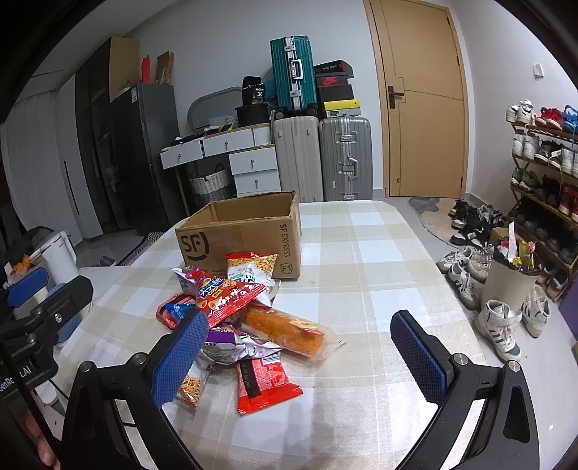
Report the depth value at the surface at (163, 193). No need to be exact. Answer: 74 inches from the camera.
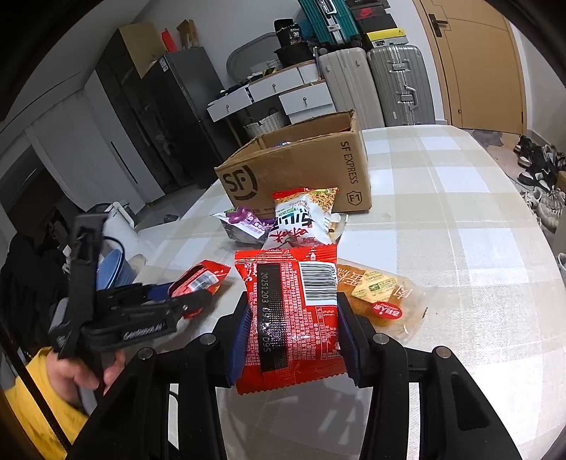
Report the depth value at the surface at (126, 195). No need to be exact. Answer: 107 inches from the camera.
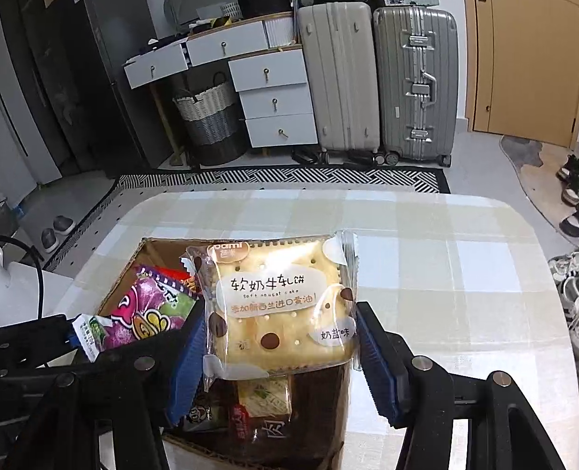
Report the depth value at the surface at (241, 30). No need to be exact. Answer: 44 inches from the camera.
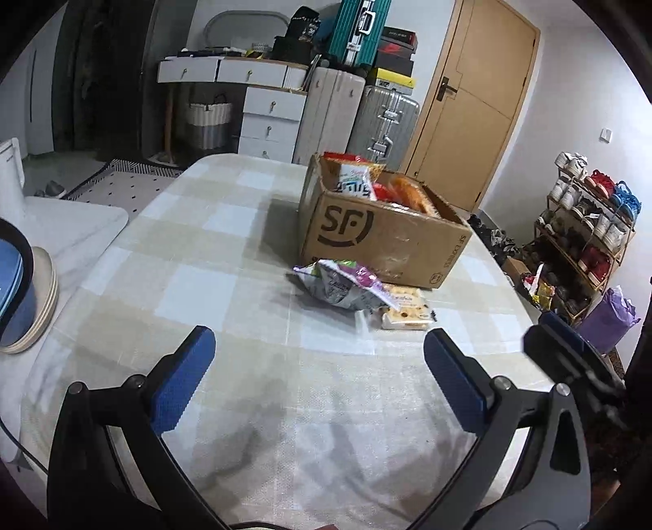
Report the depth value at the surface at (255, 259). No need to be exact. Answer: 12 inches from the camera.
